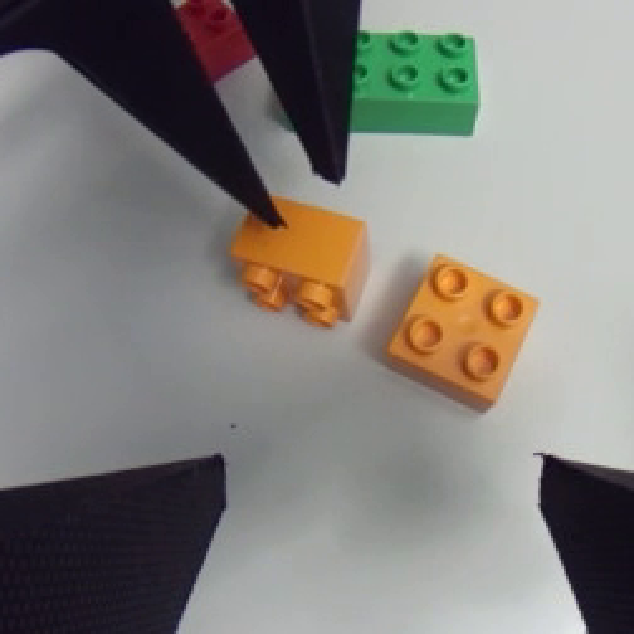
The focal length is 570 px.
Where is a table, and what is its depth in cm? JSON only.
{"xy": [338, 554], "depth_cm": 15.0}
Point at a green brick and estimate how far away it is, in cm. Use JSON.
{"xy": [413, 84], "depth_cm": 17.0}
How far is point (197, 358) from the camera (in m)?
0.17
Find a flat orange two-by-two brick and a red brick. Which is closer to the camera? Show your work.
Flat orange two-by-two brick: at (464, 330), depth ≈ 14.9 cm
Red brick: at (212, 31), depth ≈ 18.2 cm
Comparison: 14.9 < 18.2
Closer: flat orange two-by-two brick
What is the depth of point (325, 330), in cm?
16.9
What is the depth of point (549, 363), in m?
0.17
